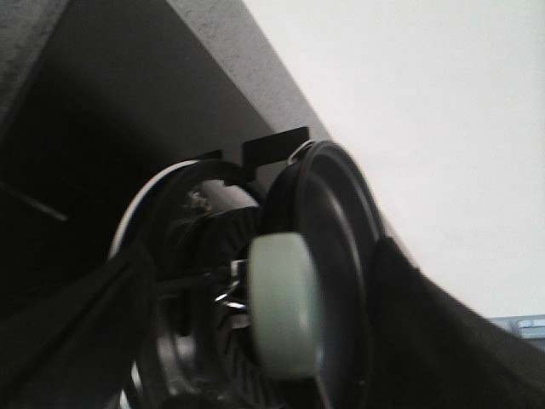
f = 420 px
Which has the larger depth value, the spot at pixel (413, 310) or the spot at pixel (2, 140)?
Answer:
My answer is the spot at pixel (2, 140).
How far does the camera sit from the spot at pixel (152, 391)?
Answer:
I'd say 17.5 centimeters.
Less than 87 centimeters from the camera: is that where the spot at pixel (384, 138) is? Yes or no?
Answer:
yes
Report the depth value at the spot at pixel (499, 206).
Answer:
Depth: 63.4 centimeters.
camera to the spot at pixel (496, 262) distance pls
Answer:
It's 80.0 centimeters away.
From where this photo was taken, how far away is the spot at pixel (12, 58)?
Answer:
The spot at pixel (12, 58) sits about 18.0 centimeters away.
